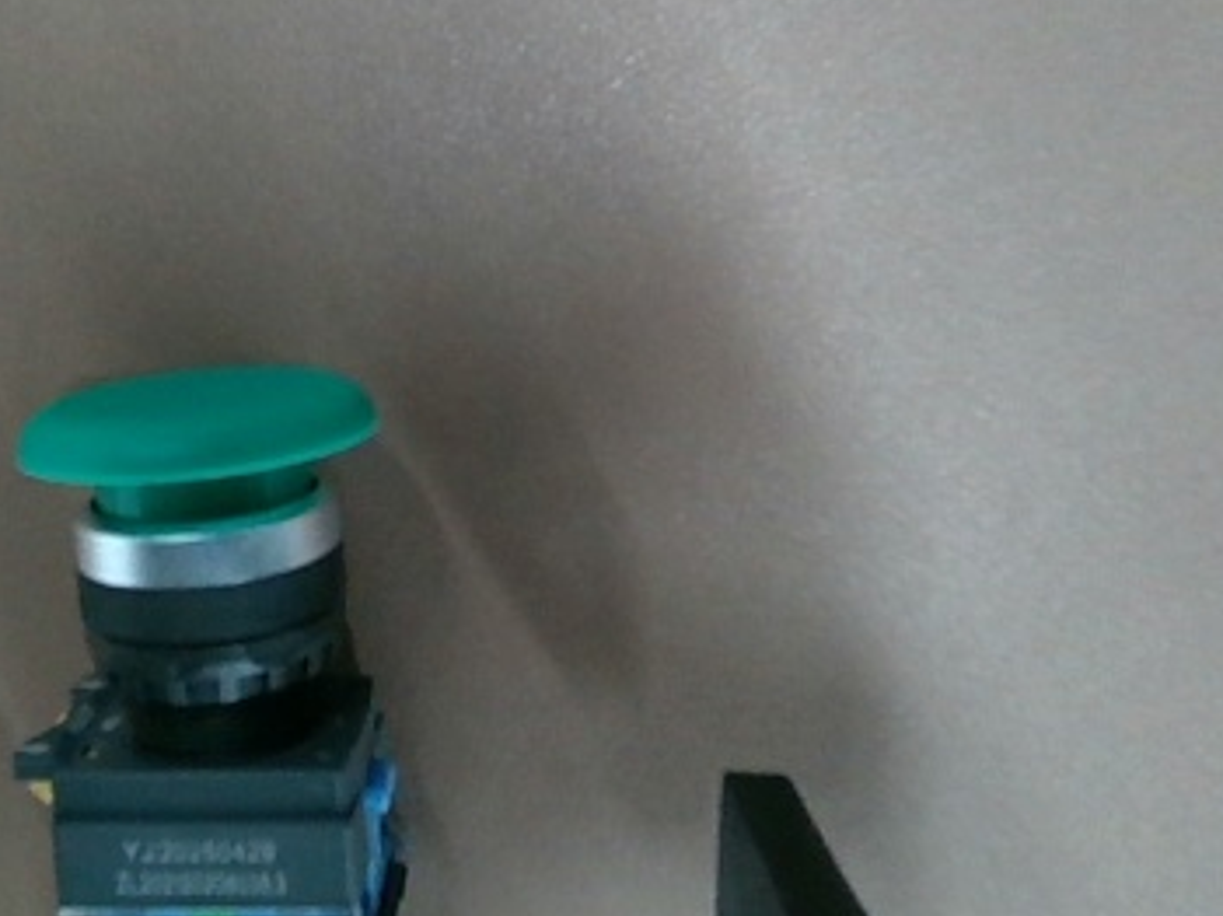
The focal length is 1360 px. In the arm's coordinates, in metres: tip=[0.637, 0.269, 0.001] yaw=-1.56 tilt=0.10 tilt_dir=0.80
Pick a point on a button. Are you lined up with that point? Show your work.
Button: at (200, 763)
Going straight down, the gripper lands at: (335, 805)
Gap right in the image ≈ -0.010 m
Gap up in the image ≈ 0.015 m
Image right, in the arm's axes = (cos(yaw), sin(yaw)) = (cos(-1.56), sin(-1.56)) = (0.011, -1.000)
Image up, in the arm's axes = (-sin(yaw), cos(yaw)) = (1.000, 0.011)
Move = gap right × image right + gap up × image up = -0.010 × (0.011, -1.000) + 0.015 × (1.000, 0.011) = (0.015, 0.010) m
Goal = tip + move = (0.637, 0.269) + (0.015, 0.010) = (0.652, 0.279) m
Length of the move = √(0.015² + 0.010²) = 0.018 m
Lined up (within 0.02 m)? 0.018 < 0.02, so yes
